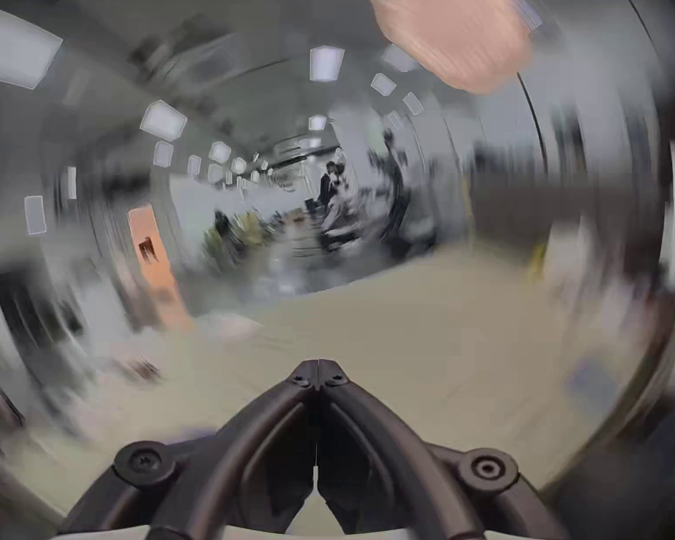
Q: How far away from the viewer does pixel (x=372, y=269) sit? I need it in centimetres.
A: 306.1 cm
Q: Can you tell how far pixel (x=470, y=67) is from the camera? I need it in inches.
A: 39.2 in
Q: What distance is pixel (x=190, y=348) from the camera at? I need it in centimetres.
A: 83.1 cm
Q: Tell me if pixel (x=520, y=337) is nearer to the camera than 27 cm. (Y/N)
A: N
